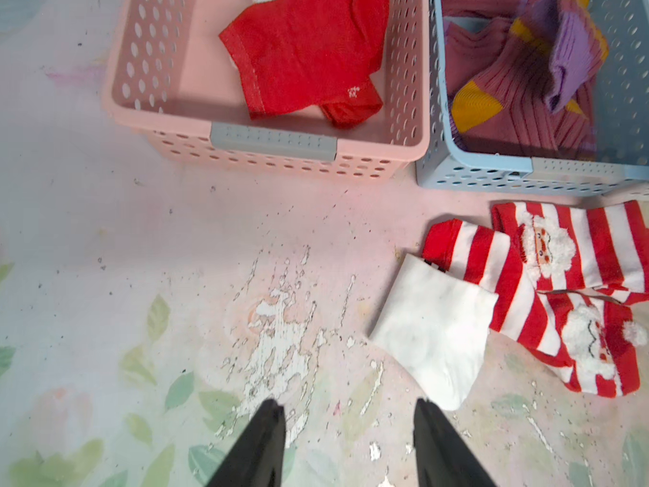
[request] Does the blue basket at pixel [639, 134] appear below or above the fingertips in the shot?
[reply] The blue basket at pixel [639, 134] appears above the fingertips in the shot.
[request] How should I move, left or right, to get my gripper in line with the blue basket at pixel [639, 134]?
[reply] The answer is right.
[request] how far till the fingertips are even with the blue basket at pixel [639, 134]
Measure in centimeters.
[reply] Around 23.0cm forward.
